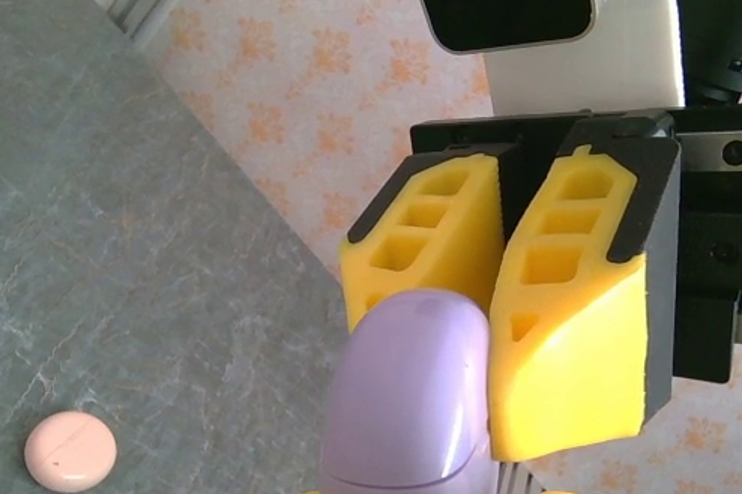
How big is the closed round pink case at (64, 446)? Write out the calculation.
Physical size ≈ 4.9 cm
Opposite edges: (40, 422), (99, 481)
Size in the image = √((99 - 40)² + (481 - 422)²) = 83 px
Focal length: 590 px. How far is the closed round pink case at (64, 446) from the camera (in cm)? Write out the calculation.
Distance from the camera = focal length × physical size / size in the image = 590 × 4.9 / 83 = 34.8 cm
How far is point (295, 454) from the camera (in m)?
0.509
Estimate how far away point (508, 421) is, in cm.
8.9
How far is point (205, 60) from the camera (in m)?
0.720
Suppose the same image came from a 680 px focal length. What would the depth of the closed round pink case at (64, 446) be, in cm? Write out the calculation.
Distance from the camera = focal length × physical size / size in the image = 680 × 4.9 / 83 = 40.1 cm
